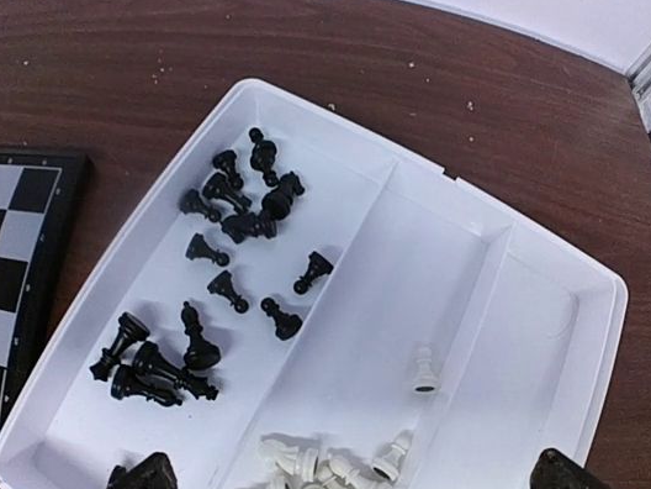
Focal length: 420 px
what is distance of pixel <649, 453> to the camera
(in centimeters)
21.2 cm.
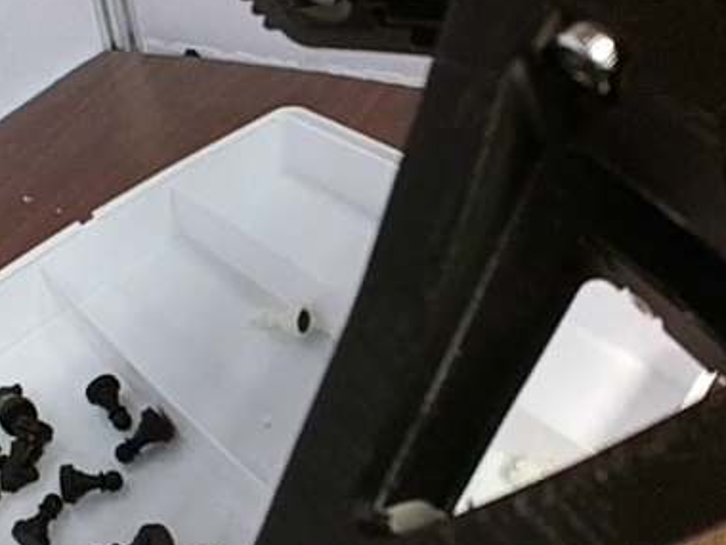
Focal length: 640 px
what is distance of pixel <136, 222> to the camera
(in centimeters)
32.0 cm.
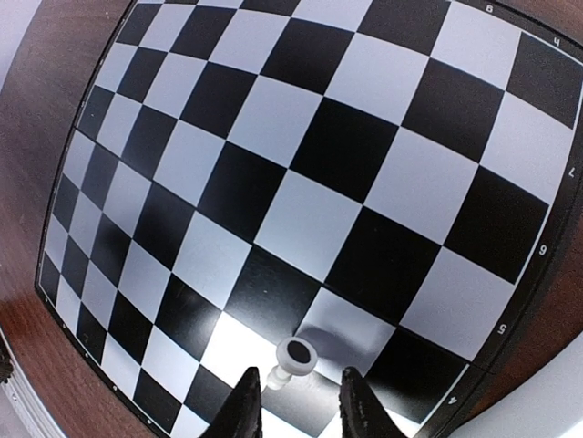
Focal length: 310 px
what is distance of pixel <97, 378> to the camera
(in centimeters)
18.2 cm.
